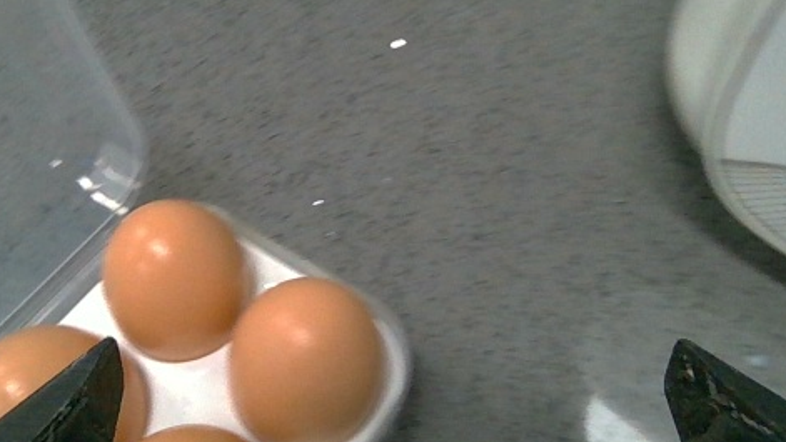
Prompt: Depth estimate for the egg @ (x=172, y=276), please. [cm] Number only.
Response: 17.4

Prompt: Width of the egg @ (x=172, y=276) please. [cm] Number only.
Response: 3.8

